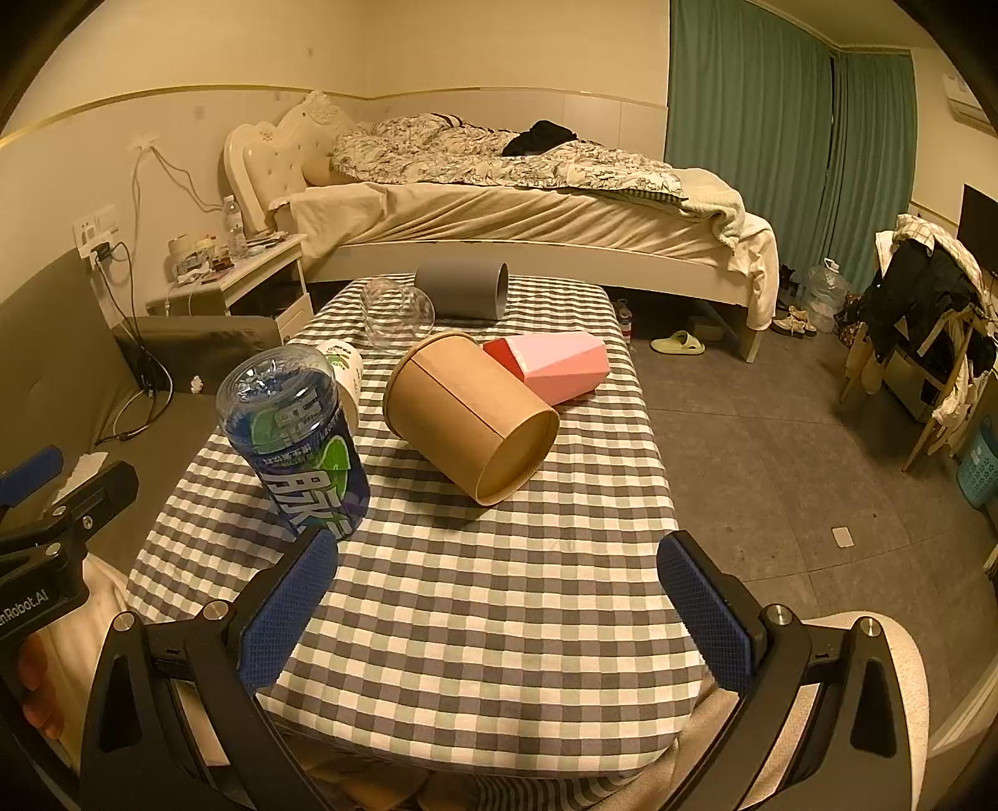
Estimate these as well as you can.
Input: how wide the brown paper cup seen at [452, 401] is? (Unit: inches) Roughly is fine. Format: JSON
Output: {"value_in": 3}
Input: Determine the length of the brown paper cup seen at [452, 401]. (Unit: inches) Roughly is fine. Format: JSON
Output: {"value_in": 5}
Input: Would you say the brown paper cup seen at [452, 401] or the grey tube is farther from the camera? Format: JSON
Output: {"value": "grey tube"}
